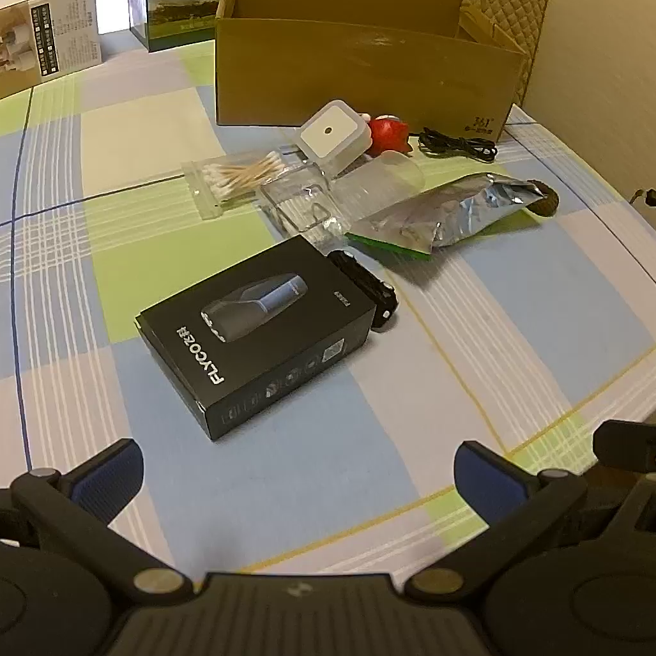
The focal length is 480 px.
If the robot picked up the swab bag at (x=236, y=176) and carried it to the black box at (x=262, y=332), would that object end up farther from the camera or closer to it than where it started?
closer
in the frame, does the open carton at (x=364, y=71) sit left or right of the swab bag at (x=236, y=176)?
right
Does the black box at (x=262, y=332) measure more than 0.04 metres in width? Write 1 for yes and 0 for no.
1
Pretend the robot grabs the open carton at (x=364, y=71) and brings it to the black box at (x=262, y=332). Does the gripper carry it left or right in the frame?
left
From the white cube at (x=331, y=135) to the black box at (x=262, y=332): what is the 3D move in camera-relative left/right, up/down and forward/back? Measure in m.
left: 0.052 / down: 0.188 / back: 0.151
